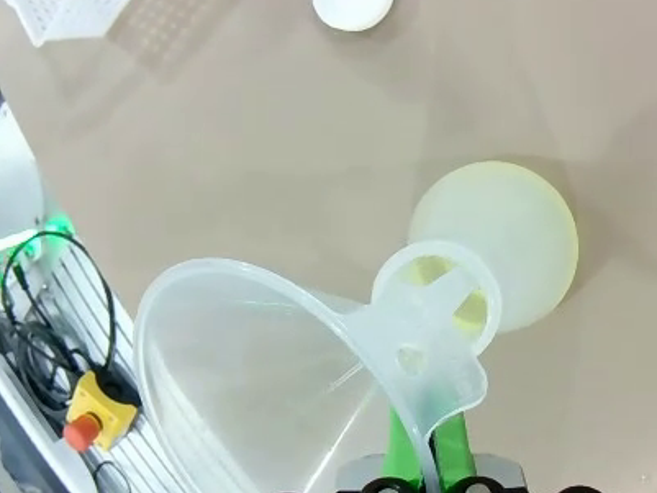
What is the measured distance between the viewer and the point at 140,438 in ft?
2.46

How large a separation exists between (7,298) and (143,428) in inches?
10.16

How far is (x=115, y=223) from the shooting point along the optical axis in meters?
0.50

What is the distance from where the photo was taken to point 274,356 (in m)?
0.17

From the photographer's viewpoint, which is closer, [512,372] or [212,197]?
[512,372]

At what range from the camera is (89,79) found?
48.9 cm

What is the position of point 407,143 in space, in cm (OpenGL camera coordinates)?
(5.0, 6.7, -37.5)

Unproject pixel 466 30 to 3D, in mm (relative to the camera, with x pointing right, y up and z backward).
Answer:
(82, 135, -345)

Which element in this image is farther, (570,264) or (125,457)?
(125,457)

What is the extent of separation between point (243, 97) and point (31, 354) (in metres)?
0.59

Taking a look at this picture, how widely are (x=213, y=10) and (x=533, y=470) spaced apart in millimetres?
408

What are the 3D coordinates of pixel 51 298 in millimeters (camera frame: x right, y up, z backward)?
(-393, -70, -776)

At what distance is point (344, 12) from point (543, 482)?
34.8cm

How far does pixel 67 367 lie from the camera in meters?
0.75

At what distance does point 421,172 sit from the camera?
0.37 metres

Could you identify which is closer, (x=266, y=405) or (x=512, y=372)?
(x=266, y=405)

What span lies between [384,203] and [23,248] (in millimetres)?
559

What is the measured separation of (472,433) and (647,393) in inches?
4.88

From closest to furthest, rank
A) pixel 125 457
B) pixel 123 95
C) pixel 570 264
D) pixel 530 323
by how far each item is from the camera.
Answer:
1. pixel 570 264
2. pixel 530 323
3. pixel 123 95
4. pixel 125 457

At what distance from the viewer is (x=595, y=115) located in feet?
1.05

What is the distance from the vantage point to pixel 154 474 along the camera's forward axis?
0.75 meters

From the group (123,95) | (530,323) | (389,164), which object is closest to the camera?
(530,323)

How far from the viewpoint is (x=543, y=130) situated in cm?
33.6
